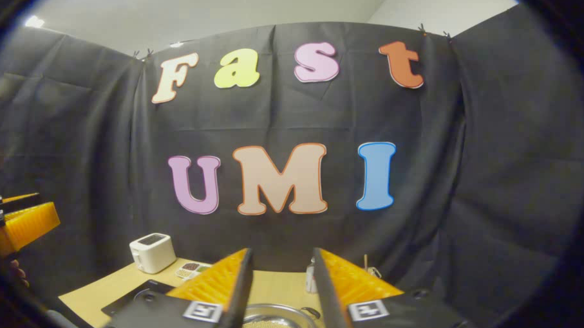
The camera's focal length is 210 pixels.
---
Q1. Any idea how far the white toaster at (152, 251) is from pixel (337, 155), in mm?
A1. About 914 millimeters.

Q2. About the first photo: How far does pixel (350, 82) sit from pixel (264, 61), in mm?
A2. About 403 millimeters.

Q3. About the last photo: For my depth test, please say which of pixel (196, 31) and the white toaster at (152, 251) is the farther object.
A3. Pixel (196, 31).

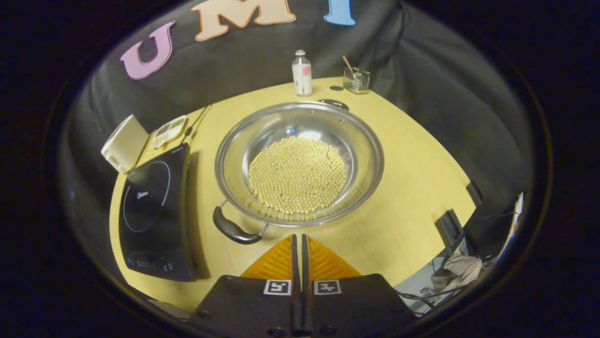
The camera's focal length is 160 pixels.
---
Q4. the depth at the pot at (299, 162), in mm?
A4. About 307 millimeters.

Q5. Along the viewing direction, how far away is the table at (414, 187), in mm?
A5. About 254 millimeters.

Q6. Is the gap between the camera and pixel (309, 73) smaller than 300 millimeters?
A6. No.

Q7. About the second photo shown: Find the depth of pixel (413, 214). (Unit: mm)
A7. About 222 millimeters.

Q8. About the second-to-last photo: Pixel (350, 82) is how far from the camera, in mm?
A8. About 785 millimeters.

